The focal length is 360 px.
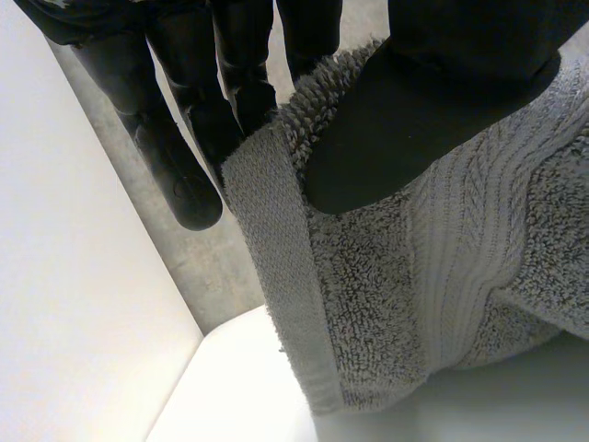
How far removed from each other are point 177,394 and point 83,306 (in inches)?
6.93

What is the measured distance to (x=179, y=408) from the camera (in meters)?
0.45

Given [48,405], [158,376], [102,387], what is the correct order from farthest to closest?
[158,376] → [102,387] → [48,405]

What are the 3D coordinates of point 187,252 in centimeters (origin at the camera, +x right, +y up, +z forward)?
(-20.1, -5.3, 67.2)

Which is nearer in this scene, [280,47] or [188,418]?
[188,418]

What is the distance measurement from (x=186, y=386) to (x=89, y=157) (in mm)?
392

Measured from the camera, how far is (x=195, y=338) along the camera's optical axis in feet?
2.10

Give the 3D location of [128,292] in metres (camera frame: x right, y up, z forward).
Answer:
(-0.243, -0.099, 0.523)

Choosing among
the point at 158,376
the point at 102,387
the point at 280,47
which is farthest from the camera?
the point at 280,47

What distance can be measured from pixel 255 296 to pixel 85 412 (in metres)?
0.35

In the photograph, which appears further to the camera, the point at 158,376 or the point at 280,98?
the point at 280,98

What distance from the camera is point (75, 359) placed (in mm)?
383

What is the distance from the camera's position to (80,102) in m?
0.63

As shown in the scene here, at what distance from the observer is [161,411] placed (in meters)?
0.47

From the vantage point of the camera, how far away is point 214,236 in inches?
26.30

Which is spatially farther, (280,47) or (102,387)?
(280,47)

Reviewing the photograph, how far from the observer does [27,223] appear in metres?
0.40

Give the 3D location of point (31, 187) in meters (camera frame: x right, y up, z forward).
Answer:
(-0.318, 0.044, 0.432)

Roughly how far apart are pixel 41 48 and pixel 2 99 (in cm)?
20.0

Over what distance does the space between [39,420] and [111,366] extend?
107 millimetres

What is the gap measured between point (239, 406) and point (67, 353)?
19.1 cm

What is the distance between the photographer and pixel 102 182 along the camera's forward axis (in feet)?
1.93

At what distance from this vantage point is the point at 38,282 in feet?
1.25
